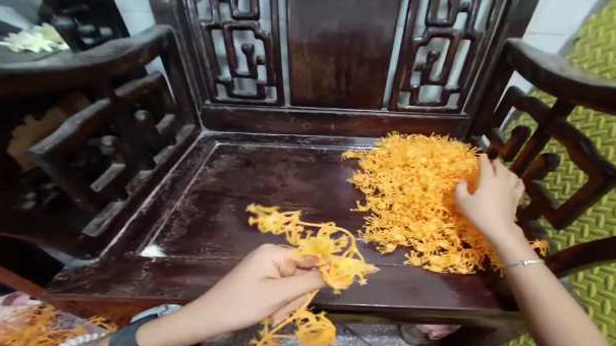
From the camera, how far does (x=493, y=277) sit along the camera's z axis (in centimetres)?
36.0

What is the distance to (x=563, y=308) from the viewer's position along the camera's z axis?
0.254 meters

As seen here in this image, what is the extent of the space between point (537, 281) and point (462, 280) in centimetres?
8.9

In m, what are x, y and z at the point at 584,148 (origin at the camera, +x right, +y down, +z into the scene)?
(0.308, -0.037, 0.353)

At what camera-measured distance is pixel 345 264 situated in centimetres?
19.8

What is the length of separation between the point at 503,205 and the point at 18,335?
0.843 m

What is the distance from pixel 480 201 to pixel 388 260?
14.9cm

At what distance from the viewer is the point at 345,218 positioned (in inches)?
18.44

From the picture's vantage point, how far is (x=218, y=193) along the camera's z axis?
1.777 feet

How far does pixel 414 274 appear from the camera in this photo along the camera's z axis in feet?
1.185

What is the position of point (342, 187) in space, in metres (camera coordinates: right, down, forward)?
(0.059, 0.034, 0.544)

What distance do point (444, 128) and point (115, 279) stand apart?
25.55 inches

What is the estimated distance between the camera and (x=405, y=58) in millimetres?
599

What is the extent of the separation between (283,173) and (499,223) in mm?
367

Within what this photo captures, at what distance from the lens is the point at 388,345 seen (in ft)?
1.810

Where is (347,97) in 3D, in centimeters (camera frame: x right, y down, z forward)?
(7.6, -17.8, 65.3)

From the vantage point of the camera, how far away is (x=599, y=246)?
302mm
